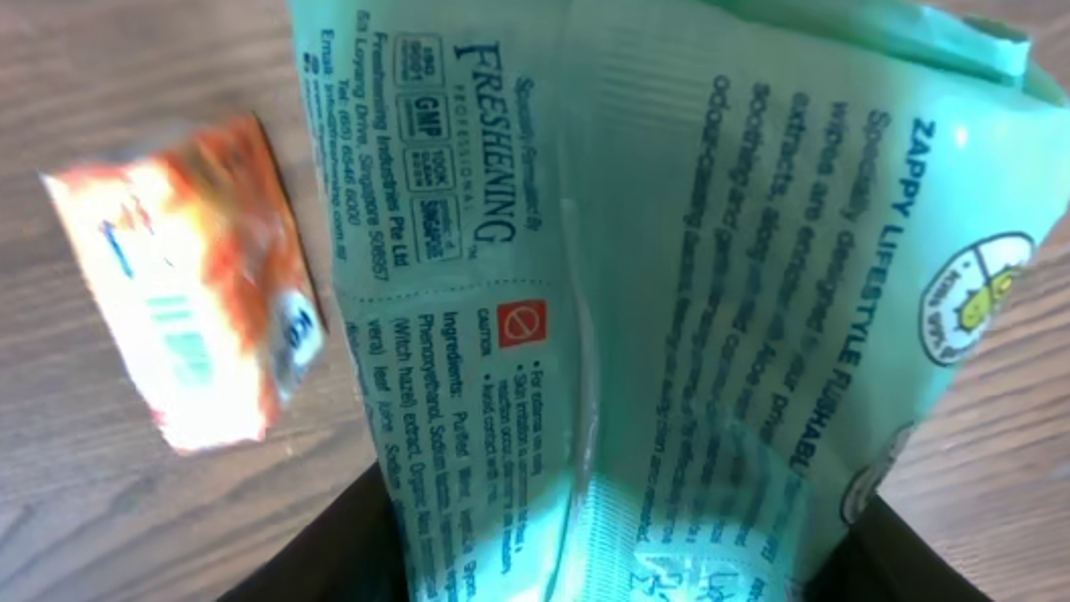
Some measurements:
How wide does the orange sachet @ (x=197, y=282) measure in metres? 0.06 m
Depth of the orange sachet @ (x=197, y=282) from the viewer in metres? 0.15 m
